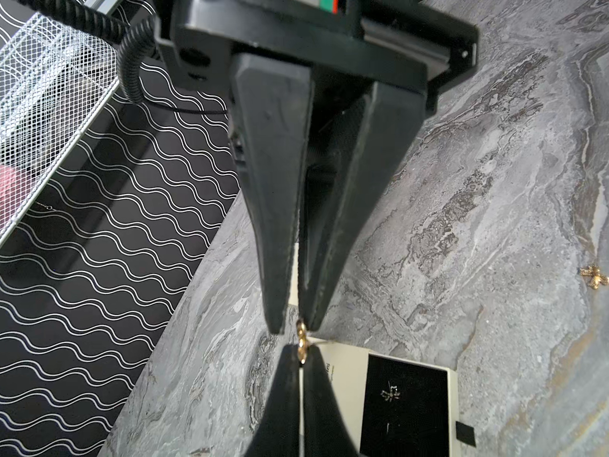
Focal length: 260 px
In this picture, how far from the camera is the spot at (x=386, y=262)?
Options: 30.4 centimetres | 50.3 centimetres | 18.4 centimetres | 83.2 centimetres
30.4 centimetres

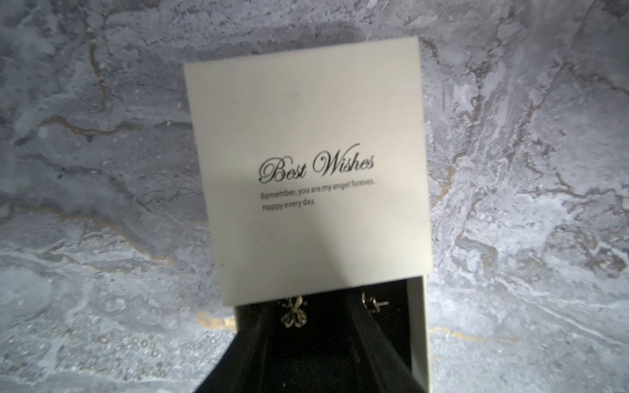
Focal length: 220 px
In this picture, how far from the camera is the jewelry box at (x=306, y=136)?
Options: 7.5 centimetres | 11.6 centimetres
7.5 centimetres

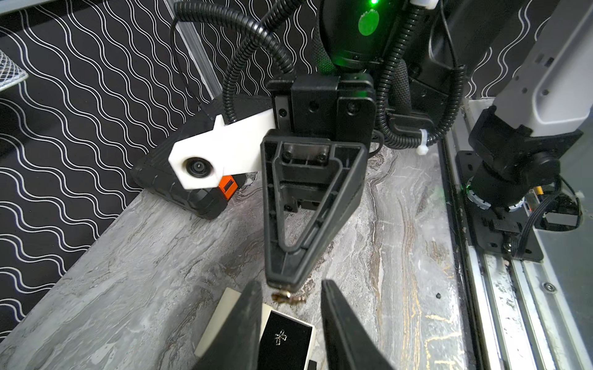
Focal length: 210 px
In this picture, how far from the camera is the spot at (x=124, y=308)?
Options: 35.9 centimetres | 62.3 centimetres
35.9 centimetres

